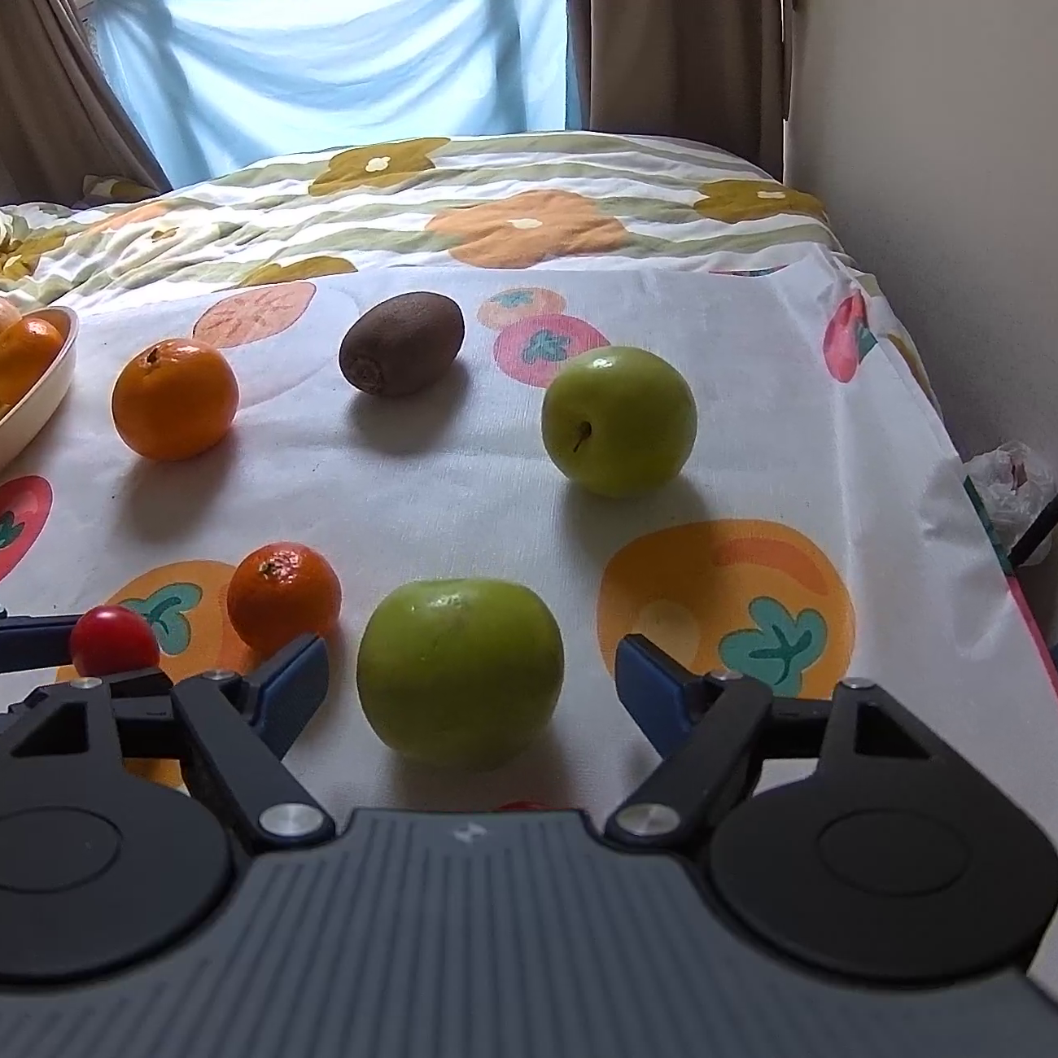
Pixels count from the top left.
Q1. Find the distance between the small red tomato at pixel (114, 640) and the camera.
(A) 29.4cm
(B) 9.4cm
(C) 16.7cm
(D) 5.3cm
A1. (C) 16.7cm

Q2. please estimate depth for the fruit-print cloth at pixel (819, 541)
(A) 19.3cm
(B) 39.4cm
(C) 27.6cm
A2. (A) 19.3cm

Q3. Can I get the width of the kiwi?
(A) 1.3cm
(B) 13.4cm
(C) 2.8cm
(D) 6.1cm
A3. (D) 6.1cm

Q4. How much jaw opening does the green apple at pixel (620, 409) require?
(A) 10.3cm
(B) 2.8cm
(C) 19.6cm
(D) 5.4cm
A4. (D) 5.4cm

